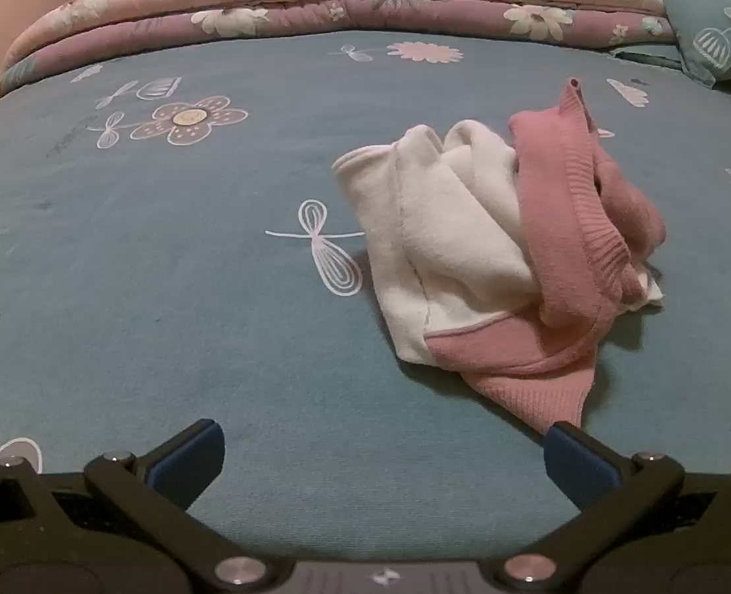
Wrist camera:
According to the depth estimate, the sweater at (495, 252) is 29.9cm from the camera.
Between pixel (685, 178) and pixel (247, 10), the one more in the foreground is pixel (685, 178).
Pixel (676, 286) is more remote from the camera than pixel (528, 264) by 8.8cm.
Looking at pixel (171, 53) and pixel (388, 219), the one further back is pixel (171, 53).
